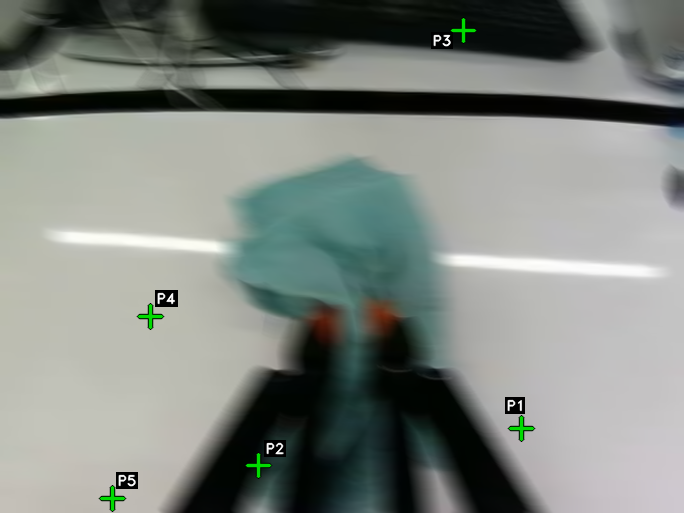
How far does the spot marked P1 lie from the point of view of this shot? 18.6 centimetres
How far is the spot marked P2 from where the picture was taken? 10.3 centimetres
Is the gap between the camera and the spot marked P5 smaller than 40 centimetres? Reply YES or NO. YES
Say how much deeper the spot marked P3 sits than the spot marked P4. 6.3 centimetres
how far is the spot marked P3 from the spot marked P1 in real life 38.9 centimetres
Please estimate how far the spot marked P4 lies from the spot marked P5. 13.0 centimetres
